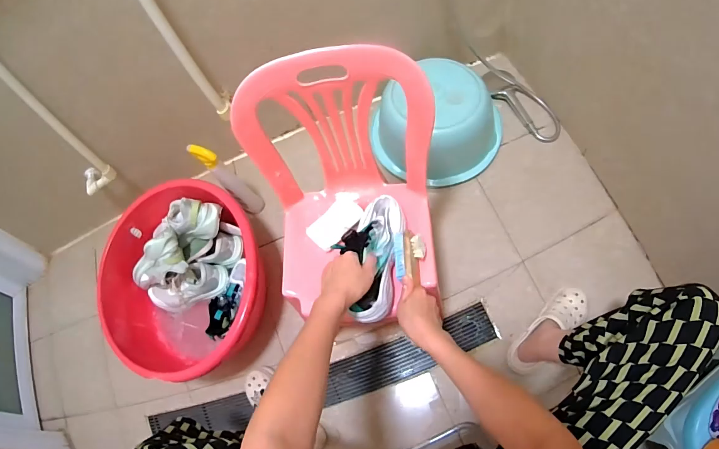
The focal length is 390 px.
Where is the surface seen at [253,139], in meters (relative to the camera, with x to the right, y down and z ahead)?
(-0.170, -0.132, 0.594)

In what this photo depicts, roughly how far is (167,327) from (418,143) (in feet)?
2.862

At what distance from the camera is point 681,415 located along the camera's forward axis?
0.444 m

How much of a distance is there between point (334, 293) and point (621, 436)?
0.455 metres

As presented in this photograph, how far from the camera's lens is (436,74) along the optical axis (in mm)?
914

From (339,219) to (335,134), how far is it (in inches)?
6.52

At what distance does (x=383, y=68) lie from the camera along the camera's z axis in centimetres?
50.4

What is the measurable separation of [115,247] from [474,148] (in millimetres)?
1059

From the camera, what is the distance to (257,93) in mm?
526

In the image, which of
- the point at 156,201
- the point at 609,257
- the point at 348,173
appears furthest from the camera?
the point at 156,201

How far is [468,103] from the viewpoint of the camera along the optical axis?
0.883 meters

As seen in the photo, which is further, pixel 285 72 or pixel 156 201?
pixel 156 201

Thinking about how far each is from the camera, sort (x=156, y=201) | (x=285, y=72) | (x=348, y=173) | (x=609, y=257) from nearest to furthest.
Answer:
(x=285, y=72), (x=348, y=173), (x=609, y=257), (x=156, y=201)

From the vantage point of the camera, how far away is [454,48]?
3.444ft

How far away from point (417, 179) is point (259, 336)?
588 mm

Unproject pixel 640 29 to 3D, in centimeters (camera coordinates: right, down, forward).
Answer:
(52.8, -36.5, 52.2)

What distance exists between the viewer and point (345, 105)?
22.43 inches

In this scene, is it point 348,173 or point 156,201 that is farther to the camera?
point 156,201

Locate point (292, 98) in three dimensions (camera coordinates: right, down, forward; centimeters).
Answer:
(-10.2, -18.5, 55.3)

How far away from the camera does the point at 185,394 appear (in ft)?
3.058

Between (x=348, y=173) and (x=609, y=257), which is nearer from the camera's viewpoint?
(x=348, y=173)

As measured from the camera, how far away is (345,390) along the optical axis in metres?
0.879

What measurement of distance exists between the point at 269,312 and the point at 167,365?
0.363 m
